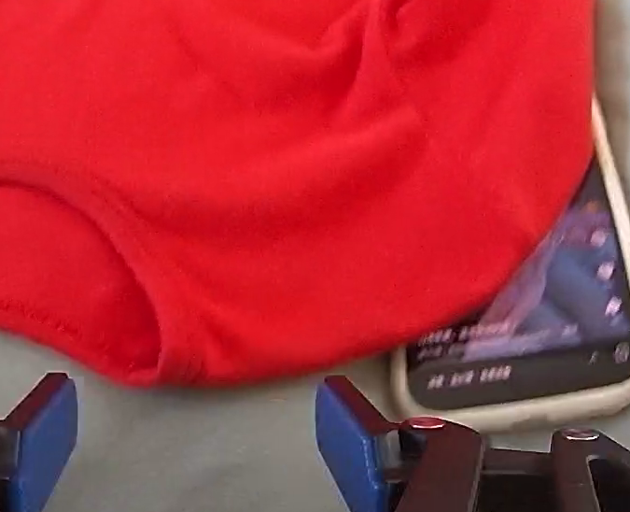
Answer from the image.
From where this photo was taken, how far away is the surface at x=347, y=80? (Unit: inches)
10.4
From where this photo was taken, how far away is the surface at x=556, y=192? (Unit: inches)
8.7
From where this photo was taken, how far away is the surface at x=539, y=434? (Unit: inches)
7.7
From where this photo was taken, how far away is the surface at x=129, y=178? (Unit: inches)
9.4
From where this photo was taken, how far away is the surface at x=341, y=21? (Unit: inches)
11.1
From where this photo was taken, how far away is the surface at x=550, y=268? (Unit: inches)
8.3
